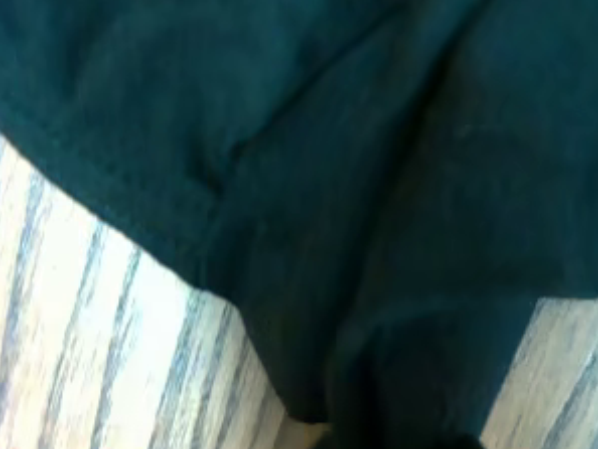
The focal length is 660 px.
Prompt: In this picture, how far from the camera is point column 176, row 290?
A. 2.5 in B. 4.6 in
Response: B

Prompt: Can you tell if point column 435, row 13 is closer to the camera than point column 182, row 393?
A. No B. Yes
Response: B

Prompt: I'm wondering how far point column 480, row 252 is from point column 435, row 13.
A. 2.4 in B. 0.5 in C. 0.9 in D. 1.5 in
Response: D

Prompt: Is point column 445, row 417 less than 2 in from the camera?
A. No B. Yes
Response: A

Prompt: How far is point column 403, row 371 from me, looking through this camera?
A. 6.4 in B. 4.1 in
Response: B

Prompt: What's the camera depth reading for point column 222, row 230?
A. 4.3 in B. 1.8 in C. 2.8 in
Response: A

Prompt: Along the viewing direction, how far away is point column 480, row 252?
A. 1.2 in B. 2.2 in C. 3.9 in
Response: C

